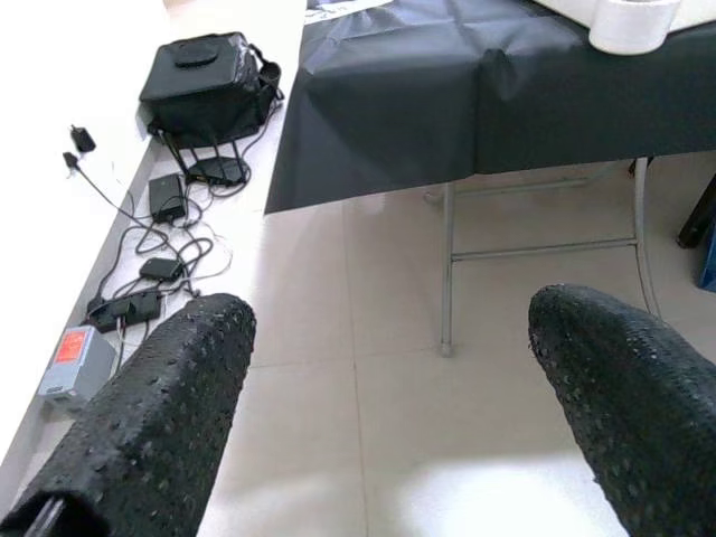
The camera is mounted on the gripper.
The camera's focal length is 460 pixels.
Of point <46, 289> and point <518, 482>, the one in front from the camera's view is point <518, 482>.
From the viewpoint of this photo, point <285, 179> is 412 mm away.
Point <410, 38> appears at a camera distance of 426 mm.
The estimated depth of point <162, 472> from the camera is 61 mm.
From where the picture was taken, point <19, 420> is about 915 mm away.
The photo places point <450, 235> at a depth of 958 mm.
